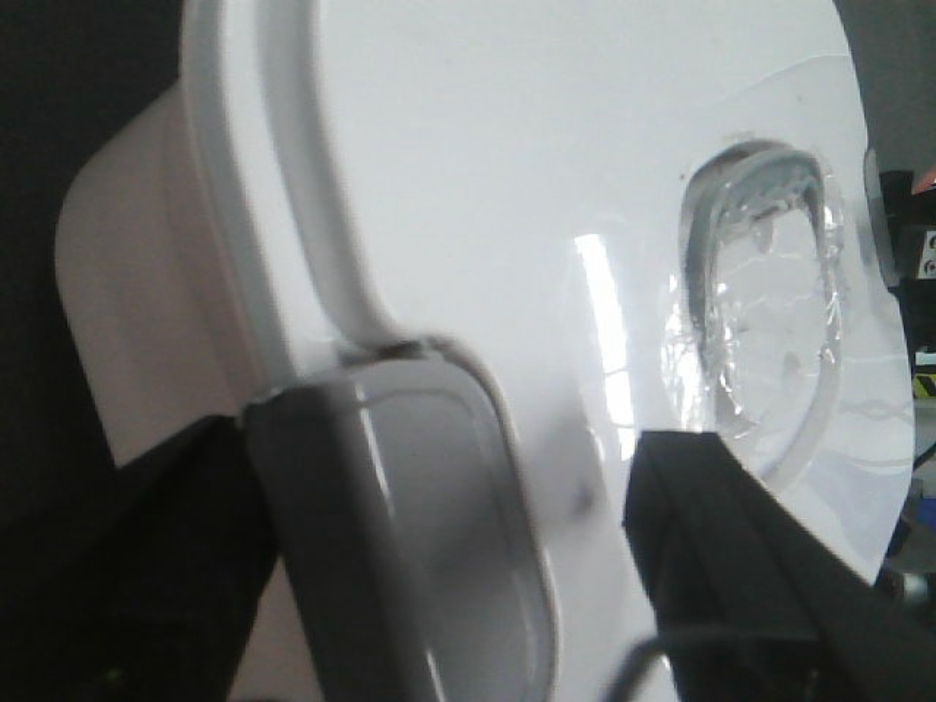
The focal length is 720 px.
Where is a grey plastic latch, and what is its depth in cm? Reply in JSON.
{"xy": [385, 467], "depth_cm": 9.2}
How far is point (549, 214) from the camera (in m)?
0.13
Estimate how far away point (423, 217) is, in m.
0.11
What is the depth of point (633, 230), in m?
0.15
